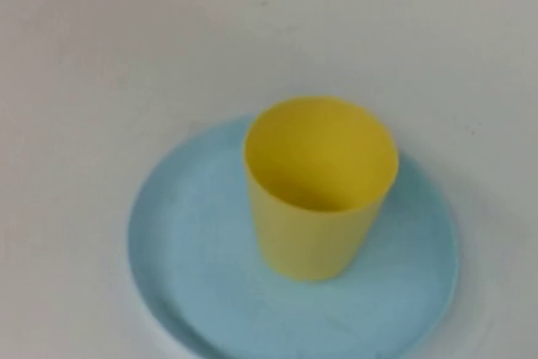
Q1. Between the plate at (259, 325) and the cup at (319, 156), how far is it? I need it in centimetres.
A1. About 9.7 centimetres, straight-line.

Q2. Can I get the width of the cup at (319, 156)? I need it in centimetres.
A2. 7.2 centimetres wide.

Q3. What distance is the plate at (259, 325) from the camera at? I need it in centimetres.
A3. 40.3 centimetres.

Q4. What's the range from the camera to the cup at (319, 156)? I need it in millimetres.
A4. It's about 400 millimetres away.

